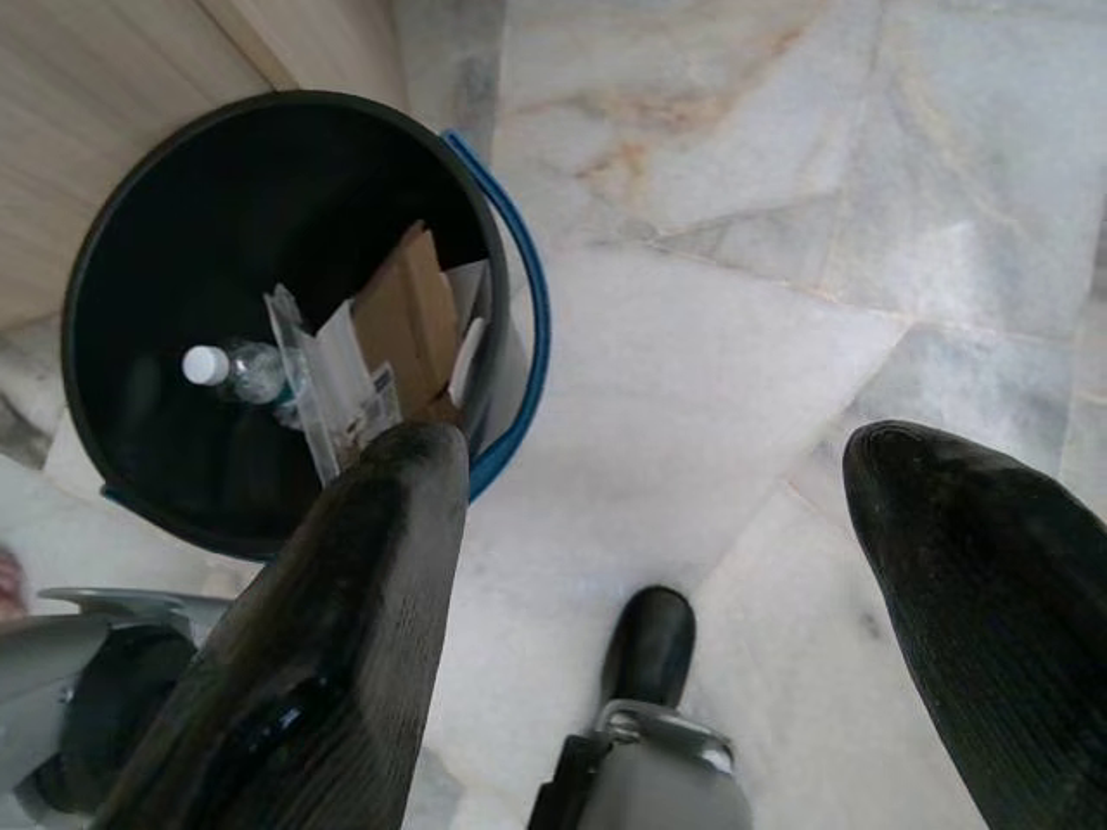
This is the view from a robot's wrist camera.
Is the bottle's width under 24 mm? no
Looking at this photo, what's the depth of the bottle? No need to be exact. 540 mm
How long is the bottle, as best you can tell? No need to be exact. 78 mm
